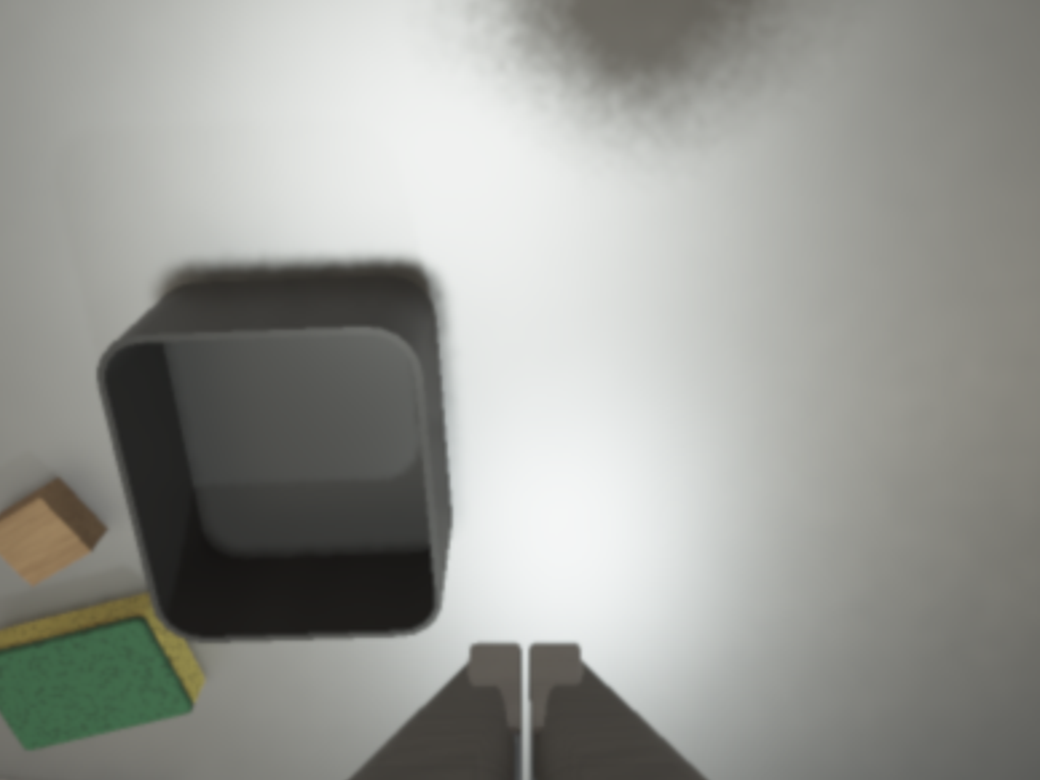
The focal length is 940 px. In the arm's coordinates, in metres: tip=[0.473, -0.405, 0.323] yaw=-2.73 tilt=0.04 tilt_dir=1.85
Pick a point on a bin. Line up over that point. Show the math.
Bin: at (285, 457)
Where the gripper would land: (525, 192)
Error right in the image ≈ -0.114 m
Error up in the image ≈ -0.125 m
Image right, in the arm's axes = (cos(yaw), sin(yaw)) = (cos(-2.73), sin(-2.73)) = (-0.916, -0.400)
Image up, in the arm's axes = (-sin(yaw), cos(yaw)) = (0.400, -0.916)
Move = error right × image right + error up × image up = -0.114 × (-0.916, -0.400) + (-0.125) × (0.400, -0.916) = (0.054, 0.160) m
Target = tip + move = (0.473, -0.405) + (0.054, 0.160) = (0.527, -0.245) m
Distance to move = √(0.054² + 0.160²) = 0.169 m
Lined up before the move (within 0.02 m)? 0.169 ≥ 0.02, so no
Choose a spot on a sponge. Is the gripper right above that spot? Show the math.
Sponge: at (87, 674)
Where the gripper would land: (525, 192)
Error right in the image ≈ -0.218 m
Error up in the image ≈ -0.235 m
Image right, in the arm's axes = (cos(yaw), sin(yaw)) = (cos(-2.73), sin(-2.73)) = (-0.916, -0.400)
Image up, in the arm's axes = (-sin(yaw), cos(yaw)) = (0.400, -0.916)
Move = error right × image right + error up × image up = -0.218 × (-0.916, -0.400) + (-0.235) × (0.400, -0.916) = (0.106, 0.302) m
Target = tip + move = (0.473, -0.405) + (0.106, 0.302) = (0.579, -0.103) m
Distance to move = √(0.106² + 0.302²) = 0.320 m
Lined up (within 0.02 m)? 0.320 ≥ 0.02, so no
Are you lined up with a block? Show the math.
Block: at (44, 532)
Where the gripper would land: (525, 192)
Error right in the image ≈ -0.226 m
Error up in the image ≈ -0.156 m
Image right, in the arm's axes = (cos(yaw), sin(yaw)) = (cos(-2.73), sin(-2.73)) = (-0.916, -0.400)
Image up, in the arm's axes = (-sin(yaw), cos(yaw)) = (0.400, -0.916)
Move = error right × image right + error up × image up = -0.226 × (-0.916, -0.400) + (-0.156) × (0.400, -0.916) = (0.145, 0.233) m
Target = tip + move = (0.473, -0.405) + (0.145, 0.233) = (0.618, -0.172) m
Distance to move = √(0.145² + 0.233²) = 0.274 m
Lined up (within 0.02 m)? 0.274 ≥ 0.02, so no
